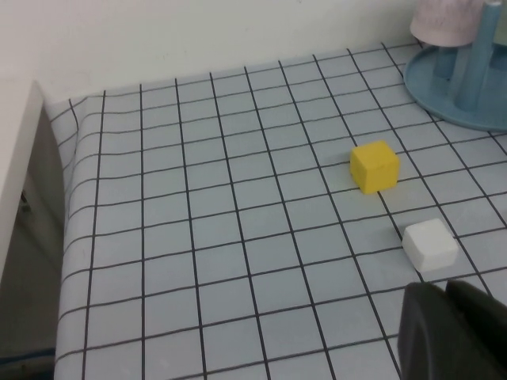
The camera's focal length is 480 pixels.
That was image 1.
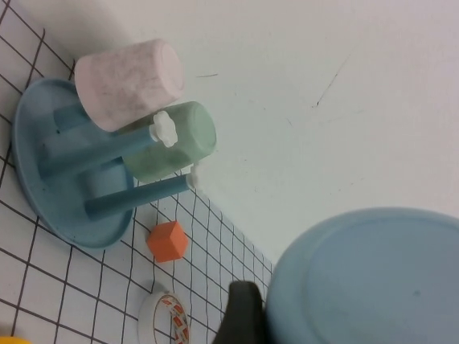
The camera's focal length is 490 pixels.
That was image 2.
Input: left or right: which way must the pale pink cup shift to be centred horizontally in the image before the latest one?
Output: Left.
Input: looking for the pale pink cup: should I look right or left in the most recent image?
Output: Left.
